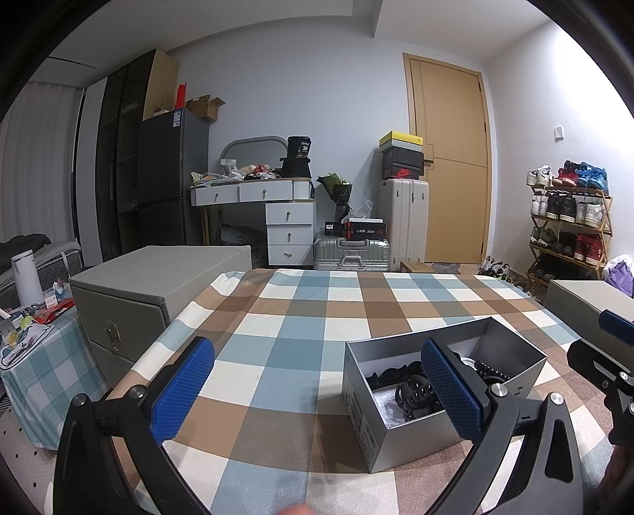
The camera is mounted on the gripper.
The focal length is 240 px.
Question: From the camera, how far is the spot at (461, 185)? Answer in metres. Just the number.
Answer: 1.947

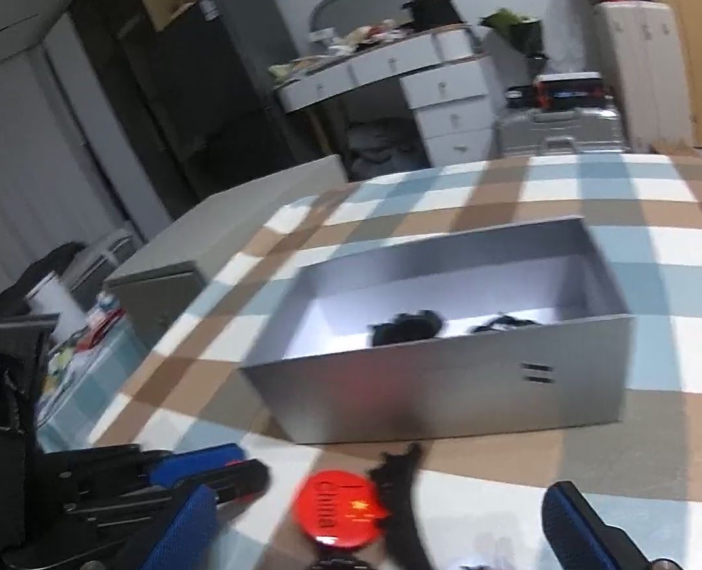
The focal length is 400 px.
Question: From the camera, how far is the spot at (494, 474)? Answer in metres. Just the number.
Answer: 0.160

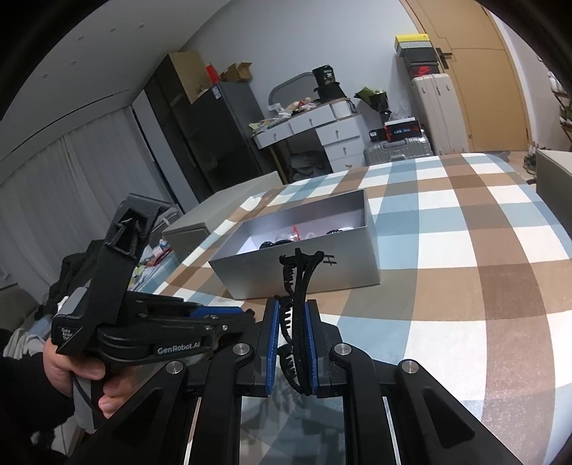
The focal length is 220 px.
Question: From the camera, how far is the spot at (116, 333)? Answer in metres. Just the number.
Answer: 0.092

